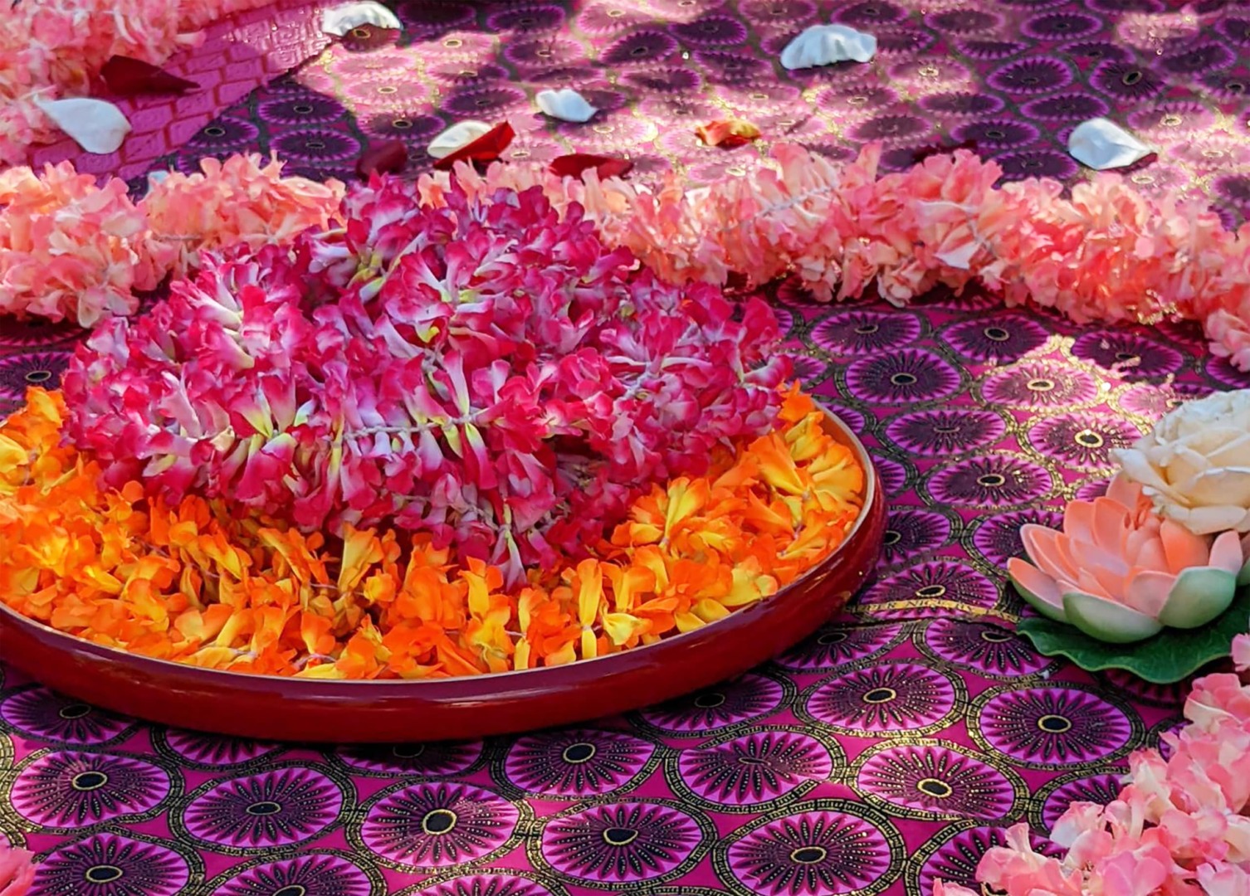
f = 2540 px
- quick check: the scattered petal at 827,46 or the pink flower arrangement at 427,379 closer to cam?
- The pink flower arrangement.
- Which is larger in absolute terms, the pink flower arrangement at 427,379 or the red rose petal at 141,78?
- The pink flower arrangement.
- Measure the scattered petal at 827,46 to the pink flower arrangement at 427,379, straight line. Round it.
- 0.6m.
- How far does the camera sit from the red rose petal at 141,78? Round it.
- 1.4m.
